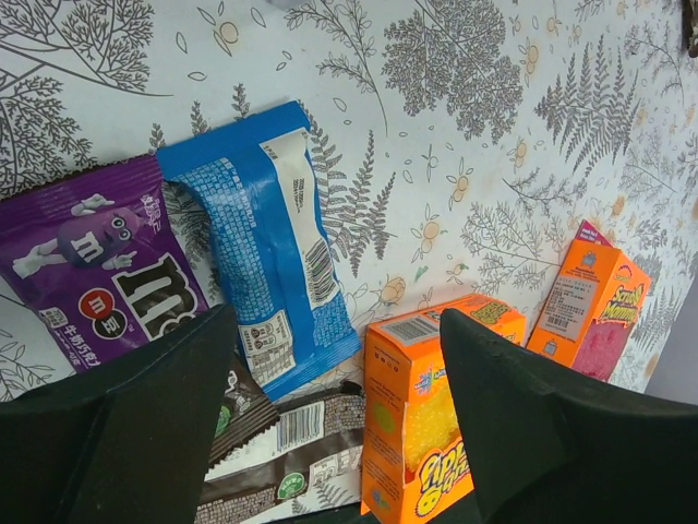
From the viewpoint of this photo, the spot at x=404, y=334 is 10 inches away.
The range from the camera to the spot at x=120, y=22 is 6 inches.
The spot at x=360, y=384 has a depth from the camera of 10 inches.
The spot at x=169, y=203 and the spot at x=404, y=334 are 6 inches apart.
